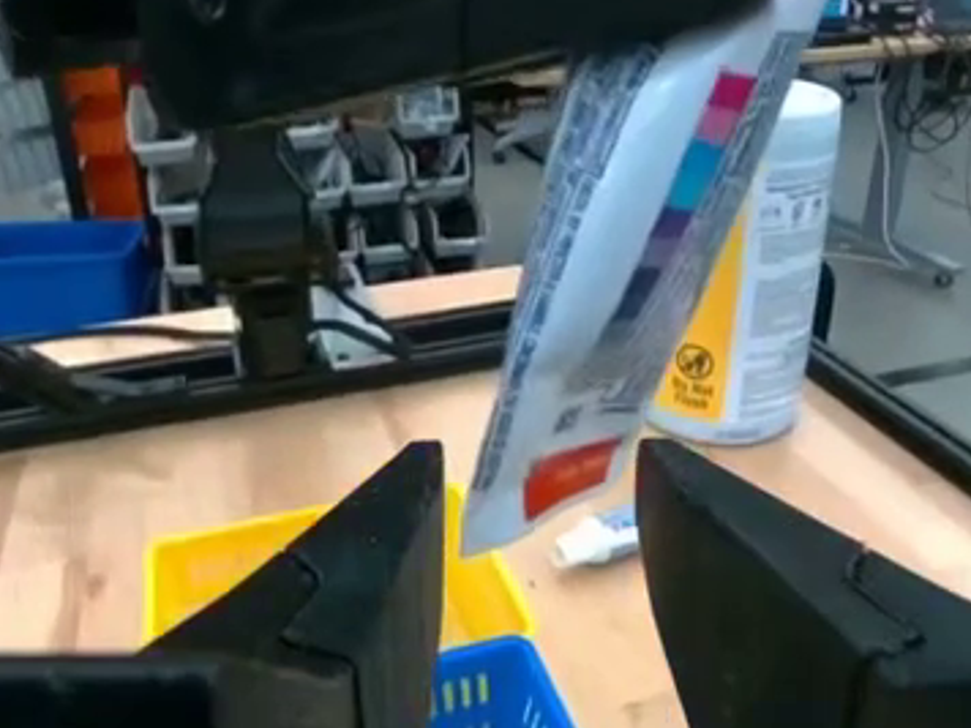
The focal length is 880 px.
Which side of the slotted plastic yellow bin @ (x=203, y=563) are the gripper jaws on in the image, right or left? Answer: Right.
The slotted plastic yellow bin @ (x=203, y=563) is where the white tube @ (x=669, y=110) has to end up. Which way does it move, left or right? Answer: Left.
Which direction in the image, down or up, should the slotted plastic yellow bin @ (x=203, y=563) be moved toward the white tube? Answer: Up.
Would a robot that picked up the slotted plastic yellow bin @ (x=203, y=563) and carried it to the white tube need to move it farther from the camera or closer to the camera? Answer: Closer.
